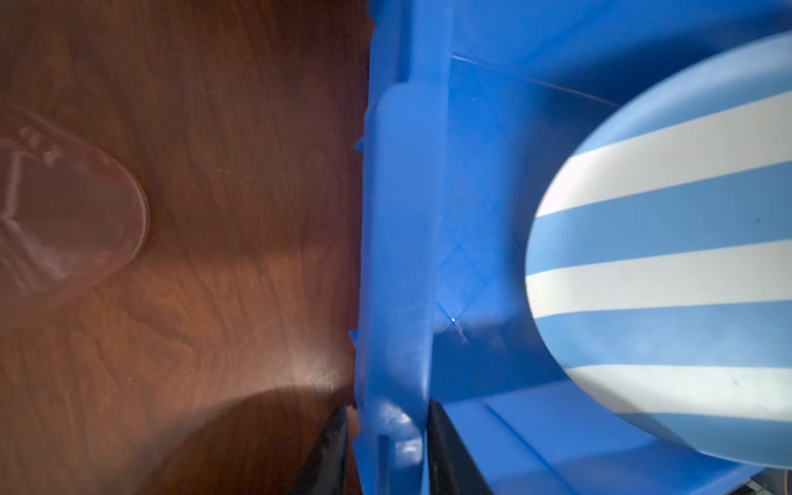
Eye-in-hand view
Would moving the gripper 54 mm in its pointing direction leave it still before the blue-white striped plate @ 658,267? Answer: yes
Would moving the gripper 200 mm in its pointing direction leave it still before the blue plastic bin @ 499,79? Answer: no
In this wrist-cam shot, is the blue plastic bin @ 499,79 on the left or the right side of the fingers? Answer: Confirmed: right.
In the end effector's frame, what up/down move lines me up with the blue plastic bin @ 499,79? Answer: Move 103 mm up.
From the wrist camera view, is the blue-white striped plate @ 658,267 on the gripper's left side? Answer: no
